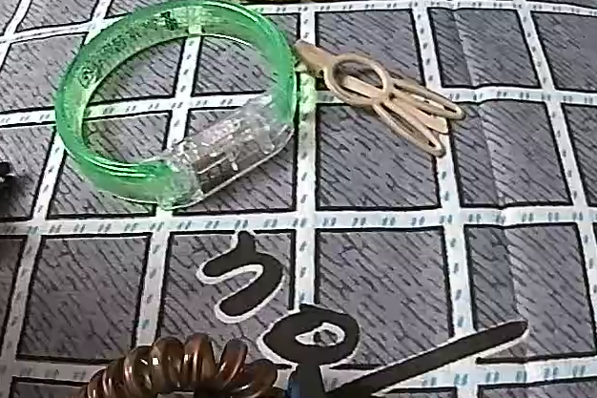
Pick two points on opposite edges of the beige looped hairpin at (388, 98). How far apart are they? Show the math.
True size ~ 5.4 cm
Opposite edges: (294, 45), (449, 132)
Size in the image = sqrt((449 - 294)**2 + (132 - 45)**2) = 178 px
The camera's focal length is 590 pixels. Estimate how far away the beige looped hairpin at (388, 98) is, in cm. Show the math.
Depth = focal length * true size / size in the image = 590 * 5.4 / 178 = 17.9 cm
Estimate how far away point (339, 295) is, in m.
0.144
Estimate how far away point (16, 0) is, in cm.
22.3
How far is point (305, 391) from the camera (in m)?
0.101
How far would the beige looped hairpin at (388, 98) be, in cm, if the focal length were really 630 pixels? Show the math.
Depth = focal length * true size / size in the image = 630 * 5.4 / 178 = 19.1 cm
